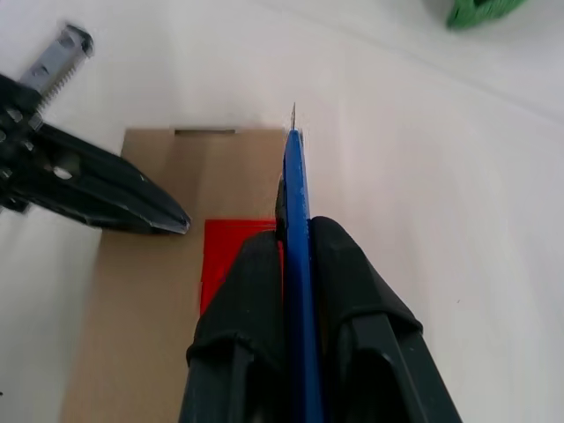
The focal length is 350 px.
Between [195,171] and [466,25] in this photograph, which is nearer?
[195,171]

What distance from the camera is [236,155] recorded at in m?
0.195

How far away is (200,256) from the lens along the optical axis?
169mm

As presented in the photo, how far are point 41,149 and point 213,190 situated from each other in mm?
79

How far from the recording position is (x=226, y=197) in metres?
0.182

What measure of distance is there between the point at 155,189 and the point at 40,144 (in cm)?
5.1

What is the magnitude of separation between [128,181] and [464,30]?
0.322m

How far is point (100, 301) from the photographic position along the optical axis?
0.525 ft

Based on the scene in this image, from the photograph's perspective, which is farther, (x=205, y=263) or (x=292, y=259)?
(x=205, y=263)

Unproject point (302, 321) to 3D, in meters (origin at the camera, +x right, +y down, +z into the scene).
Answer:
(0.005, 0.021, 0.064)

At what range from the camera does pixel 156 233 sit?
0.558 ft

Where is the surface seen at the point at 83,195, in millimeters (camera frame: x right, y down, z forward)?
(-82, -6, 146)

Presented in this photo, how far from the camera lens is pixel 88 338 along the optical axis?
15.2 cm

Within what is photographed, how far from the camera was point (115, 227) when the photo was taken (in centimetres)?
15.3

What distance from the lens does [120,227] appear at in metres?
0.154

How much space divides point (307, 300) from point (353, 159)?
0.208 metres

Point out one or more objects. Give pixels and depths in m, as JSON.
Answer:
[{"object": "blue cutter", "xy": [297, 212], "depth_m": 0.084}]
